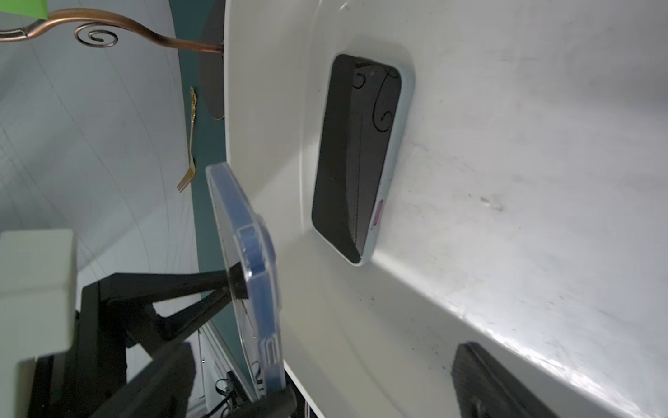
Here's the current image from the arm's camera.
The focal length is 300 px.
[request] Find the distance between the surface at column 244, row 42 and the camera. In metres, please.
[reply] 0.207 m
[request] Depth of the surface at column 492, row 383 from the viewer? In metres, please.
[reply] 0.076 m
[request] Answer this for the image: the surface at column 204, row 302 closer to the camera than the surface at column 626, row 182?
[reply] no
[request] depth from camera for the surface at column 624, row 239
In metres, please.
[reply] 0.141 m
[request] What is the depth value of the surface at column 559, row 13? In metres, please.
[reply] 0.140 m
